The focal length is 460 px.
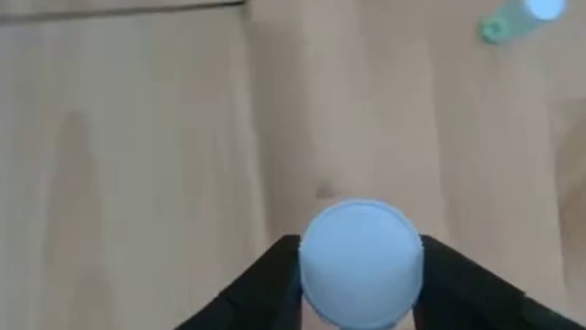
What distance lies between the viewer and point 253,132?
28.5 cm

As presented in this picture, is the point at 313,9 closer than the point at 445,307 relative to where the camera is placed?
No

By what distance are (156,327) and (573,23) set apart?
0.377 meters

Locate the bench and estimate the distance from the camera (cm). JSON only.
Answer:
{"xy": [455, 93], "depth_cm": 34.7}

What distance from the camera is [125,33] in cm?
27.7

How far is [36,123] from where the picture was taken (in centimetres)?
27.0

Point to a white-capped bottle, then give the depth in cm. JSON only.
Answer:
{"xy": [362, 265], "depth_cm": 9.3}

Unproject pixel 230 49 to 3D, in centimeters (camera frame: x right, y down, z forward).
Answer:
(-3.7, -7.0, 28.4)

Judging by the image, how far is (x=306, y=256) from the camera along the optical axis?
9.4 centimetres

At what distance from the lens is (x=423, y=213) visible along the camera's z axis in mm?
342

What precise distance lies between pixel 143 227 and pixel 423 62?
0.749 ft

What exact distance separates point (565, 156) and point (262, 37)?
251 mm

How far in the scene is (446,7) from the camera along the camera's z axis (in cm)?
34.8

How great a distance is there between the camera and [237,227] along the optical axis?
281mm

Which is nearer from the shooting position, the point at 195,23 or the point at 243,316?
the point at 243,316

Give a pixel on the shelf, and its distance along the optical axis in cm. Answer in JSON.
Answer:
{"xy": [70, 136], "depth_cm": 27.2}

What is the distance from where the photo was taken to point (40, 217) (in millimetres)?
269

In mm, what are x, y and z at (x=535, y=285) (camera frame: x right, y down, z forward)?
(189, 94, 350)

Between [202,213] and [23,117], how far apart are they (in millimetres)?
114

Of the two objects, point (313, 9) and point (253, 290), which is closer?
point (253, 290)
